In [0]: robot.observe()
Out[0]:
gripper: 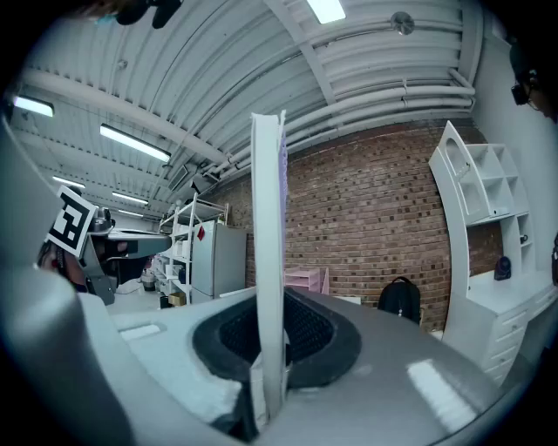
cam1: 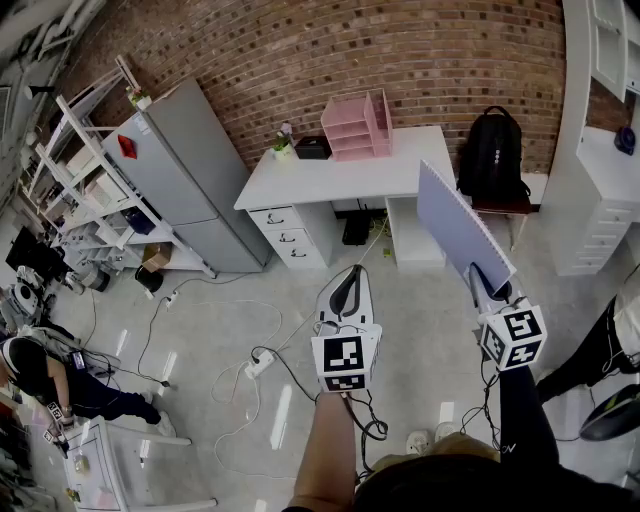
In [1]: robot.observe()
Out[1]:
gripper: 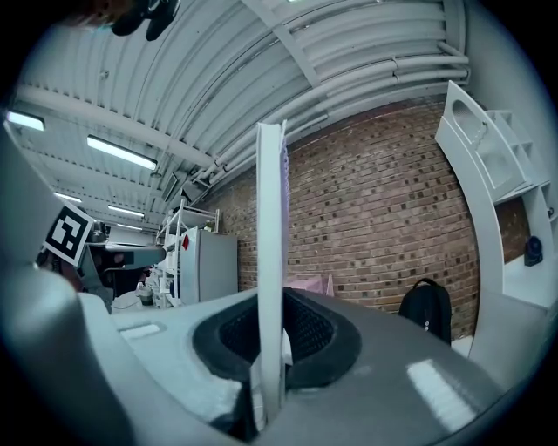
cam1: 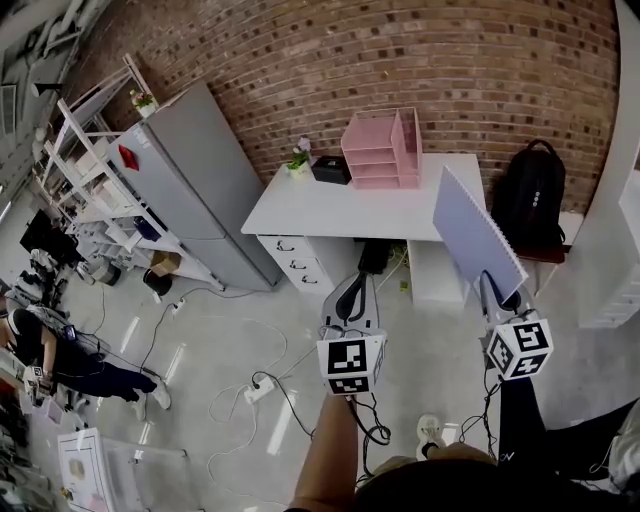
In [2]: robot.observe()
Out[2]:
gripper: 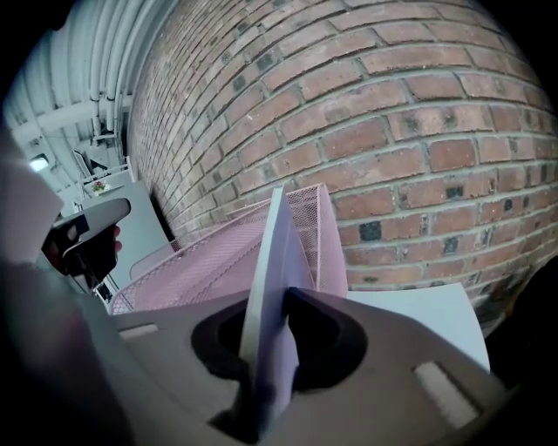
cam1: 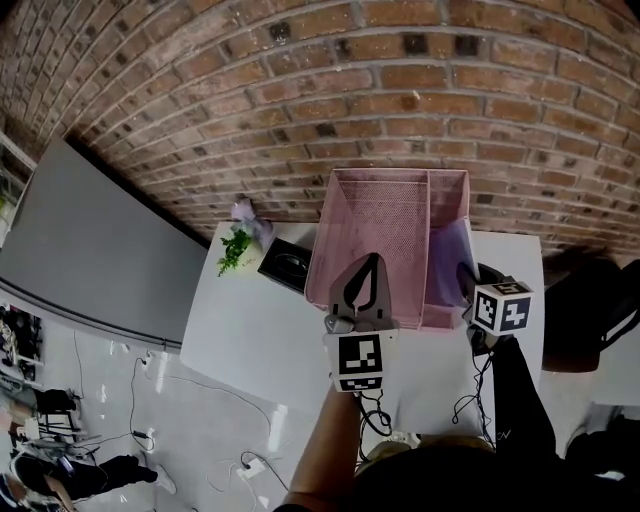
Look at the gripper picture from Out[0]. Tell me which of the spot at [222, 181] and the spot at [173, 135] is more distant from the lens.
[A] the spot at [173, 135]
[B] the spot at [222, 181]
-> B
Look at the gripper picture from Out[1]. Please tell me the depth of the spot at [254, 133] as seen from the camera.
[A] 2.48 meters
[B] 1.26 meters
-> B
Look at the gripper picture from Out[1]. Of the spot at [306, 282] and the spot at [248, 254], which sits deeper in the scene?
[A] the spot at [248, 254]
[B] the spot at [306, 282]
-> A
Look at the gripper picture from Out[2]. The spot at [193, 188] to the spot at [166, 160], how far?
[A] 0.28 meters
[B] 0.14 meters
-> A
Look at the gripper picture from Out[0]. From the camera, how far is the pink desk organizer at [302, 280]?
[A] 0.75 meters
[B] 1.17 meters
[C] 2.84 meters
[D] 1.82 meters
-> B
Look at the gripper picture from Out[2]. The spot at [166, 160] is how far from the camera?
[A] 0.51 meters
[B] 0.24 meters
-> A
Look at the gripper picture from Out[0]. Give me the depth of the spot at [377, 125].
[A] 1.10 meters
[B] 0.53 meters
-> A
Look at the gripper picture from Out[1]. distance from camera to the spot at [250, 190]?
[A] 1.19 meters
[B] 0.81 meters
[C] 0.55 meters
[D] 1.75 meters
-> D
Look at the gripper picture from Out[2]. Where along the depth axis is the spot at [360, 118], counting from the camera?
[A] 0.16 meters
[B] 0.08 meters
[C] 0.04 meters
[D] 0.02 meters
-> A
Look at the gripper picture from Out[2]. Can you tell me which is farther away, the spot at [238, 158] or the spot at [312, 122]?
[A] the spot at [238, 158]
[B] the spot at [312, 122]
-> A
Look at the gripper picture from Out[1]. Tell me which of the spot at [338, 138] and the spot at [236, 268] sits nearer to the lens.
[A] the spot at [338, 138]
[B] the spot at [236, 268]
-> A
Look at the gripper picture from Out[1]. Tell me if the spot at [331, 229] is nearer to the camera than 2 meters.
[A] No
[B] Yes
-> B
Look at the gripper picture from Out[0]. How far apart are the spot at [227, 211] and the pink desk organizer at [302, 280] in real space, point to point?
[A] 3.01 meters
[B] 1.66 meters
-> B
